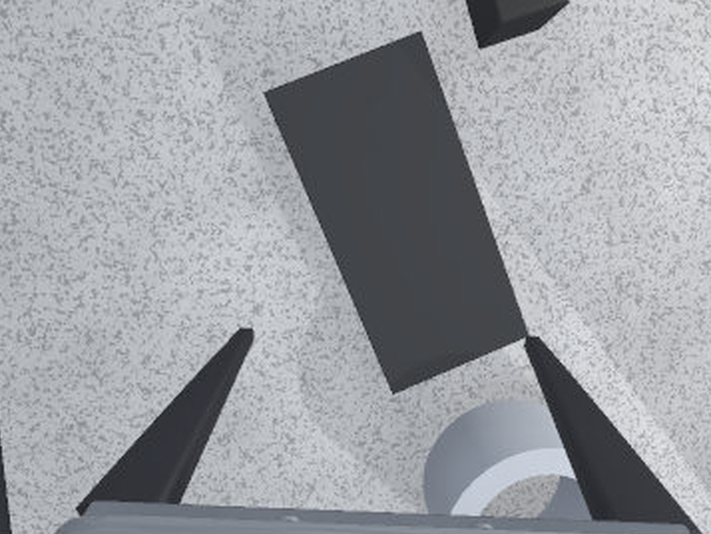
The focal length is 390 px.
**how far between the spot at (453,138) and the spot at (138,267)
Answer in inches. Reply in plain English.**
The distance from the spot at (453,138) to the spot at (138,267) is 7.1 in.

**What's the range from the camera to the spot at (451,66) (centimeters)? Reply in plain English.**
The depth of the spot at (451,66) is 20.3 cm.

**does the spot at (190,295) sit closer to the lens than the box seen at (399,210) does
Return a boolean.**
false

